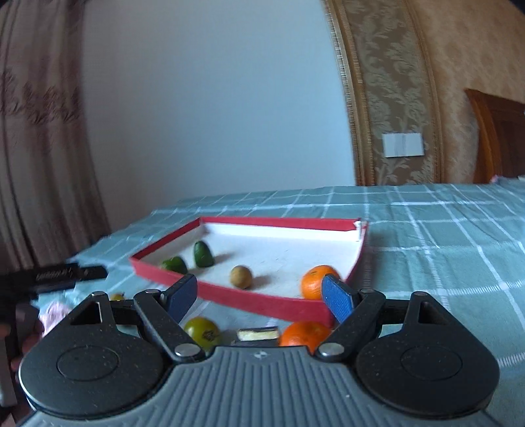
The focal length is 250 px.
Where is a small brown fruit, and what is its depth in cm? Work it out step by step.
Pixel: (241, 277)
Edge pixels: (229, 275), (253, 279)
Size in pixels = √((253 - 229)² + (279 - 275)²) = 24 px
Real size ≈ 2.9 cm
Distance = focal length · real size / size in pixels = 250 · 2.9 / 24 = 30.2 cm
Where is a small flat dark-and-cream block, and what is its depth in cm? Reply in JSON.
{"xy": [258, 334], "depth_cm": 17.5}
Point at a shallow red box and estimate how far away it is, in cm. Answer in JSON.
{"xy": [262, 304], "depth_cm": 22.6}
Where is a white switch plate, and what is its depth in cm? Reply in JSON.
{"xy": [403, 145], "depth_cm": 78.5}
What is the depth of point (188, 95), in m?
0.92
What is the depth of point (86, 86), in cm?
91.8
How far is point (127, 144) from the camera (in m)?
1.01
